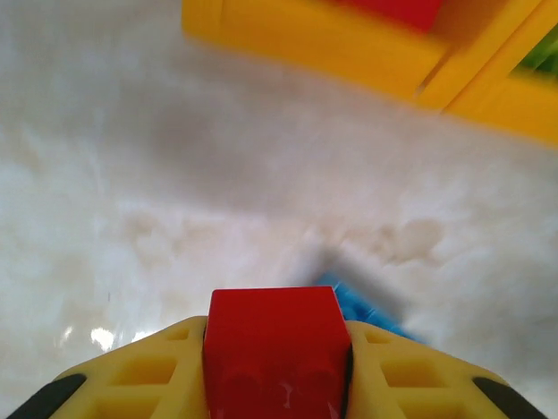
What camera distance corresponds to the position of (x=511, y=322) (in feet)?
0.73

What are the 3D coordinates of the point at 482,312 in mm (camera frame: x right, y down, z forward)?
(126, 63, 216)

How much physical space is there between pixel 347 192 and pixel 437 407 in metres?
0.14

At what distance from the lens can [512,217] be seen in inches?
8.36

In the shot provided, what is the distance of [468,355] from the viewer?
21.8cm

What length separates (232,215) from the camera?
18.1 centimetres

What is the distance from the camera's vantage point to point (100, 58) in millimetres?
161

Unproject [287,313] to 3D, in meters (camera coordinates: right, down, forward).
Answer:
(0.002, 0.024, 0.082)

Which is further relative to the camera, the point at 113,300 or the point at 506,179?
the point at 506,179

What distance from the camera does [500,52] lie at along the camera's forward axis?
13.6 cm

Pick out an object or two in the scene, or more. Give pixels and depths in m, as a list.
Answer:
- red lego [274, 320]: 0.079 m

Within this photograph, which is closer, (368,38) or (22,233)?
(368,38)

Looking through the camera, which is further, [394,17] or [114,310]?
[114,310]

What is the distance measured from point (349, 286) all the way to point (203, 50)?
0.468 feet

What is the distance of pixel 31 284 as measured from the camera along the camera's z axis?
0.17m

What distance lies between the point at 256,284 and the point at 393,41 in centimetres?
13.1

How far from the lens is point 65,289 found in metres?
0.17

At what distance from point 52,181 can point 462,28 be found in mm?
191
